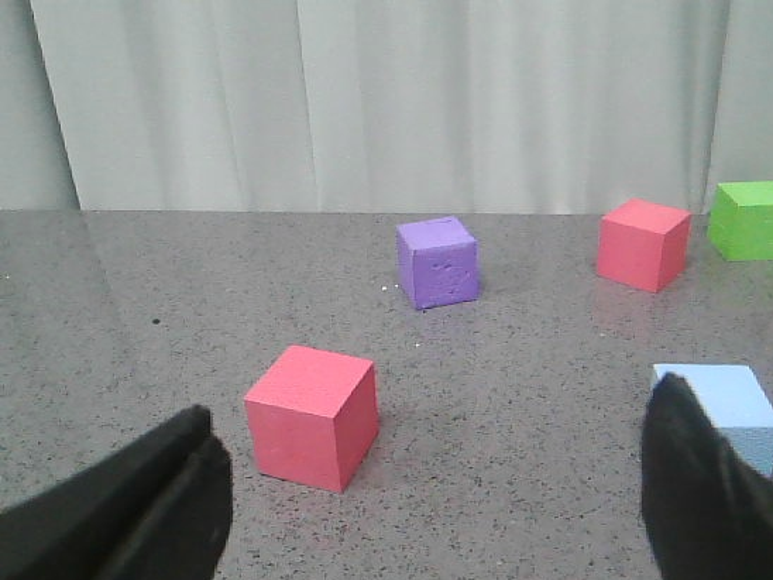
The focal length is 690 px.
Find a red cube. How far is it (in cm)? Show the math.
Position in the image: (312, 405)
Edge pixels: (295, 481), (326, 351)
Apparent span = √((326 − 295)² + (481 − 351)²) = 134 px
Real span ≈ 8.3 cm
Depth = focal length × real span ÷ apparent span = 690 × 8.3 ÷ 134 = 42.7 cm
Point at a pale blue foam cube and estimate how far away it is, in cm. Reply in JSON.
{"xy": [728, 391], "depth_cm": 41.3}
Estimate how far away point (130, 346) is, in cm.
57.4
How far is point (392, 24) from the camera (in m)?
0.705
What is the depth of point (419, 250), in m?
0.586
